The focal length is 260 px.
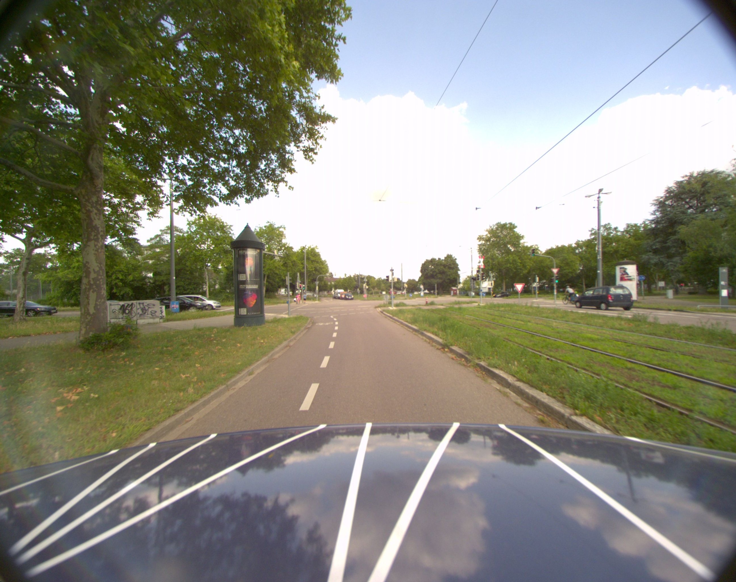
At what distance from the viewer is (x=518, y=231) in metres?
64.3

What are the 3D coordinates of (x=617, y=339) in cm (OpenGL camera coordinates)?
(774, -142, -806)

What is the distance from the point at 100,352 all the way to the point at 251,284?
278 inches

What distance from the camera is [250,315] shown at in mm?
13140

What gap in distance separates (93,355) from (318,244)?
59614 mm

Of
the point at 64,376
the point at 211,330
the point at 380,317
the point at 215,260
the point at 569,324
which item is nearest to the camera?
the point at 64,376

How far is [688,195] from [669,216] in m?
3.24

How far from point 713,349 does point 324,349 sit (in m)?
10.4

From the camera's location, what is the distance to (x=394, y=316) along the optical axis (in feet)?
48.0

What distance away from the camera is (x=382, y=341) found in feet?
27.9

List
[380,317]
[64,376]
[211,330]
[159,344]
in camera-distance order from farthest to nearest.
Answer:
1. [380,317]
2. [211,330]
3. [159,344]
4. [64,376]

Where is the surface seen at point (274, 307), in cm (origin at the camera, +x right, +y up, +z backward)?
(-1115, -159, -3031)

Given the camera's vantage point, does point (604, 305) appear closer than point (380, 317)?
No

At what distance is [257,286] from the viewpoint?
1342 centimetres

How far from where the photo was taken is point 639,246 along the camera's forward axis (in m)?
44.2

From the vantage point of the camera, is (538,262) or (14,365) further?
(538,262)

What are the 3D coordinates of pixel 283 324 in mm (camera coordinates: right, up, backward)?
(-4501, -1621, -13544)

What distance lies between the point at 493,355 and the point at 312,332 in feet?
26.3

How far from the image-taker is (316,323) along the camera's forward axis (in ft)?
50.1

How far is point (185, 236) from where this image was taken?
127 feet

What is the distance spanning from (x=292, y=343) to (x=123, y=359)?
166 inches

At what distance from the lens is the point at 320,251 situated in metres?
63.2

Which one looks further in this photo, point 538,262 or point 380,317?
point 538,262
